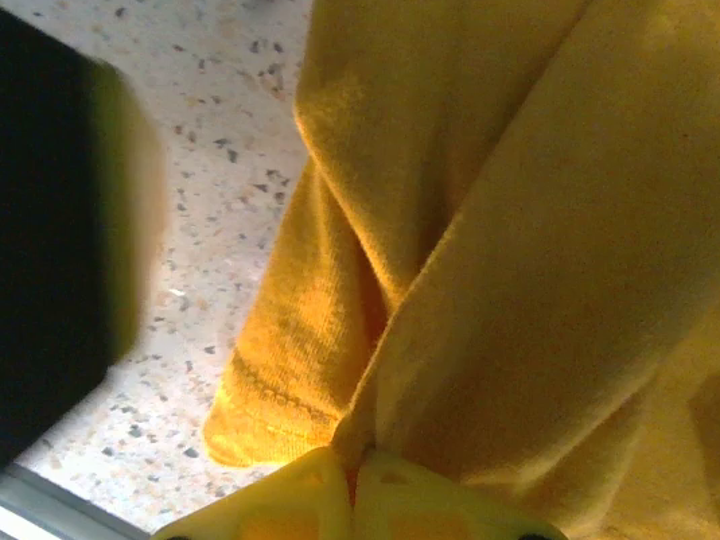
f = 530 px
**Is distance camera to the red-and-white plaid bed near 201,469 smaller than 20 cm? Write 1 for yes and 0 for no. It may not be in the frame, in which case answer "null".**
null

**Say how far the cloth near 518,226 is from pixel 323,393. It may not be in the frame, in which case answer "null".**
4.3 cm.

